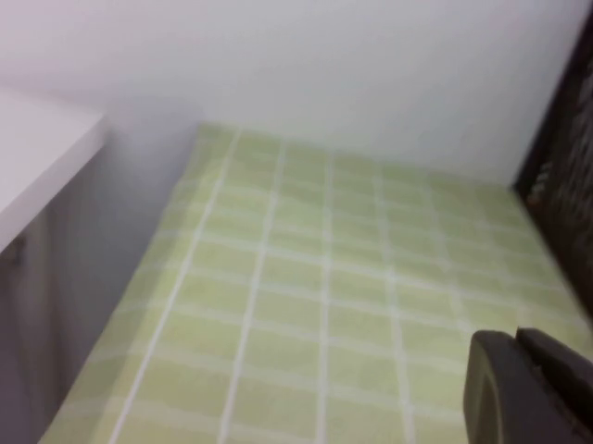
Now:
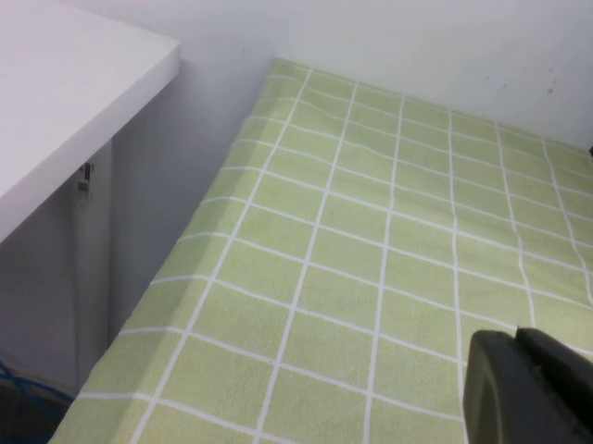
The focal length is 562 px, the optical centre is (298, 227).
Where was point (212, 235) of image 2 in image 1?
[147, 306]
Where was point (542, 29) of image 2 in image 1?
[453, 80]
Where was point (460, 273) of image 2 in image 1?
[398, 320]
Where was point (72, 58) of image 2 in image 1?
out of view
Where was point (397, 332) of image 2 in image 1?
[341, 386]
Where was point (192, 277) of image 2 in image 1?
[129, 350]
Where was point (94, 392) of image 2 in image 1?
out of view
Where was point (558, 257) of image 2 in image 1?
[490, 294]
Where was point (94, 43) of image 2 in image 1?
[17, 120]
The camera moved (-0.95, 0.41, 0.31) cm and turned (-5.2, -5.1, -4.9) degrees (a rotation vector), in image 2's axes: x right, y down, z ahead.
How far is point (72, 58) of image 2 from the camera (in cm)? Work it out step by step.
Match in image 1: out of view, so can't triangulate
Depth ≈ 51.6 cm
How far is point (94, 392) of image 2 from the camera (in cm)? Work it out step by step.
Match in image 1: out of view, so can't triangulate
Depth ≈ 25.8 cm
